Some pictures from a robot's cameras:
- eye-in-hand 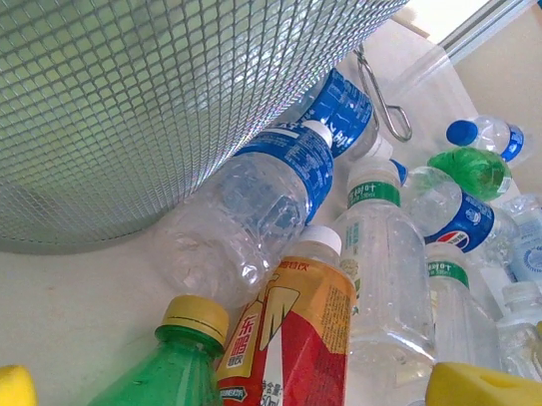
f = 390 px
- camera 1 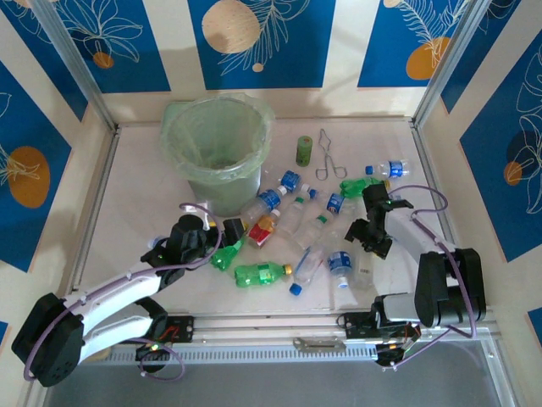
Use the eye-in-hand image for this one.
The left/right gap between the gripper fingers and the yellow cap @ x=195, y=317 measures 0.6 inches left.
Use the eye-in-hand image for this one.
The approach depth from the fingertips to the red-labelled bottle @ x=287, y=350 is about 2.5 inches.
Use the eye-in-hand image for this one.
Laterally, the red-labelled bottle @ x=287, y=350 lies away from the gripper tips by 1.0 inches right.
